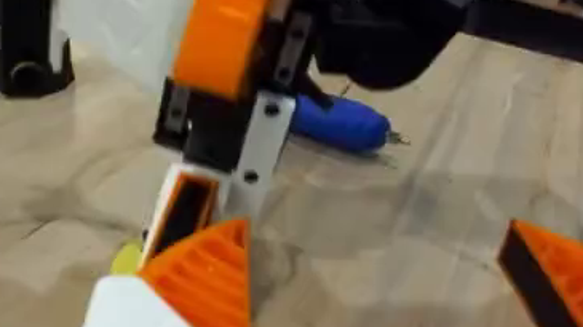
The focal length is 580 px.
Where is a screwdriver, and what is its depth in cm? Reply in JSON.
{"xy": [349, 122], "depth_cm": 55.3}
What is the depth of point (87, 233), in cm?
43.6
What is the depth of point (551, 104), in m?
0.726
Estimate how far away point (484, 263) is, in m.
0.455
